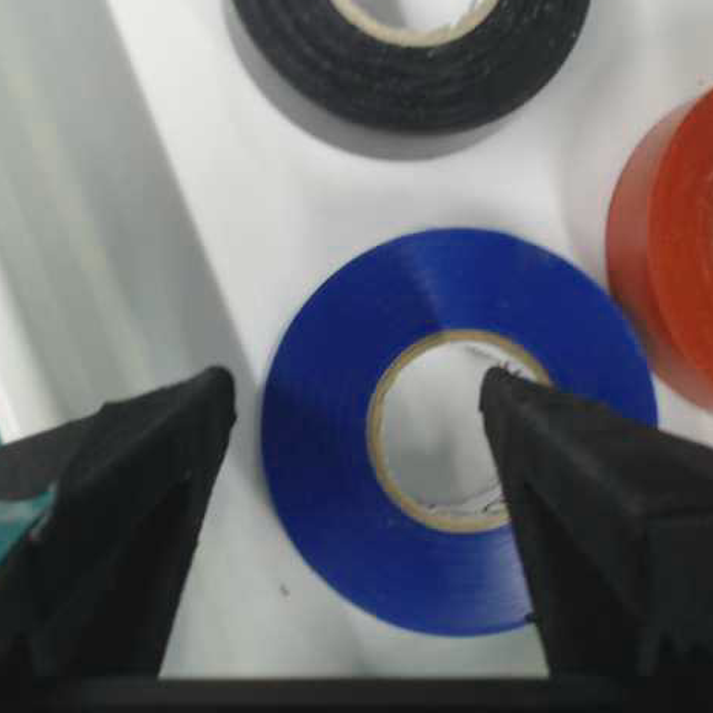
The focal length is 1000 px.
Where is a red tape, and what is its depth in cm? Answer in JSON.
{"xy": [684, 252], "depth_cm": 18.7}
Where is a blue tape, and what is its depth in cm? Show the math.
Position in the image: (332, 438)
Edge pixels: (331, 587), (552, 253)
Span in the image = sqrt((552 - 331)**2 + (587 - 253)**2) = 400 px
Physical span ~ 7.6 cm
Depth = focal length * physical span / span in the image = 1000 * 7.6 / 400 = 19.0 cm
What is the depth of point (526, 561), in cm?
13.7
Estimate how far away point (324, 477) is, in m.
0.187
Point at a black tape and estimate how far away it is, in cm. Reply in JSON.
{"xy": [407, 68], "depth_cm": 18.0}
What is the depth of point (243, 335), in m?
0.196
